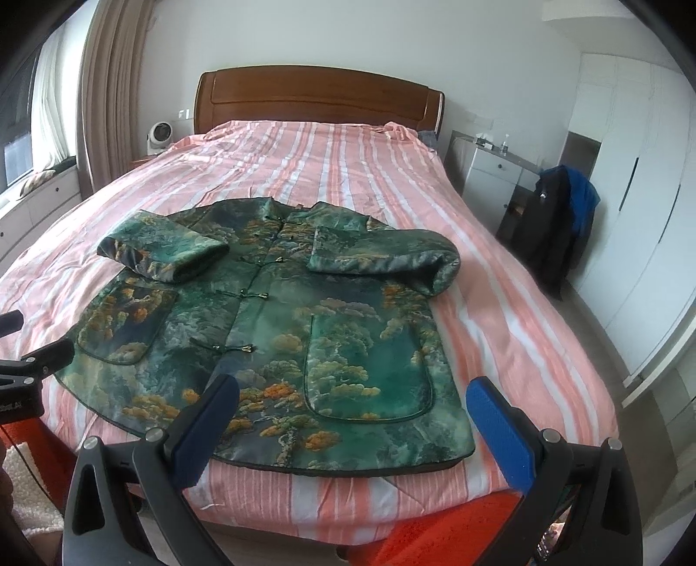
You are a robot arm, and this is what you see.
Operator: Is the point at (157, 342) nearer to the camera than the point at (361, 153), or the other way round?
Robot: The point at (157, 342).
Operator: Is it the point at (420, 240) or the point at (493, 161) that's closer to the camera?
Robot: The point at (420, 240).
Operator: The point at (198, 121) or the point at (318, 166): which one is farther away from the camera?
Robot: The point at (198, 121).
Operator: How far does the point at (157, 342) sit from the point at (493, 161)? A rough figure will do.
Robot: 7 feet.
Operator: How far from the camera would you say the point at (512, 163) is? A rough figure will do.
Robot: 5 feet.
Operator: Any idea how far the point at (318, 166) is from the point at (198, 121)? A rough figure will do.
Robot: 4 feet.
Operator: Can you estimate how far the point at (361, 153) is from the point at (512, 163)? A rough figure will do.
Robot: 4 feet.
